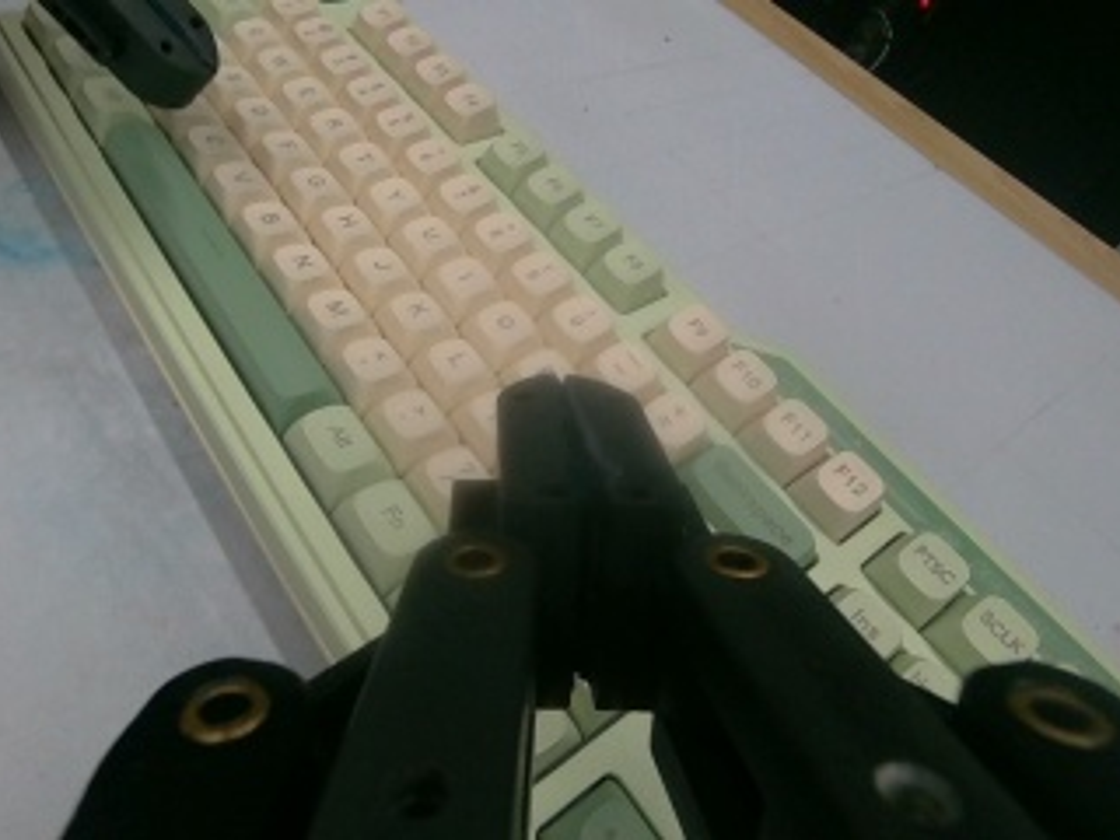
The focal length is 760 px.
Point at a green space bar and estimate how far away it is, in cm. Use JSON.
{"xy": [281, 372], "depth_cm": 18.3}
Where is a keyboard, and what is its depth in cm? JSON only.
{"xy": [369, 260], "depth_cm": 20.9}
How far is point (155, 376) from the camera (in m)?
0.207
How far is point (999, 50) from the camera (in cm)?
152.6
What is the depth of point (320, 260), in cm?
20.6
